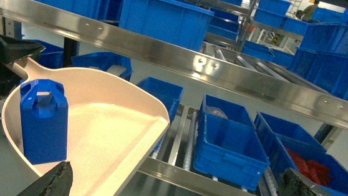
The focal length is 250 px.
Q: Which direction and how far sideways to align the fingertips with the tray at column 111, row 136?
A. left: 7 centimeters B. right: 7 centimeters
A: A
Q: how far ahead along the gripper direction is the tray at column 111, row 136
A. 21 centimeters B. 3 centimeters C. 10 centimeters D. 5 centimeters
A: A
